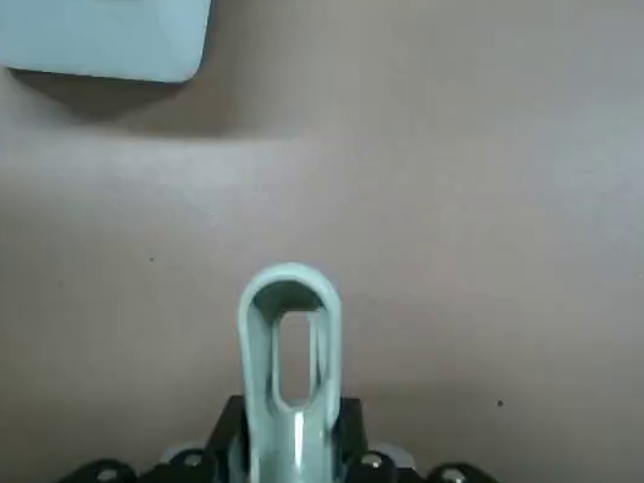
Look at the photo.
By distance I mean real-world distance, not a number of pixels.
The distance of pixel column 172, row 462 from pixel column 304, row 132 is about 23.9 centimetres.
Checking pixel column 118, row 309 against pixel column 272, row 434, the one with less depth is pixel column 272, row 434.
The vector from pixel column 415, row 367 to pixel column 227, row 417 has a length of 17.6 centimetres.
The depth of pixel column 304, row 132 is 30.9 centimetres.
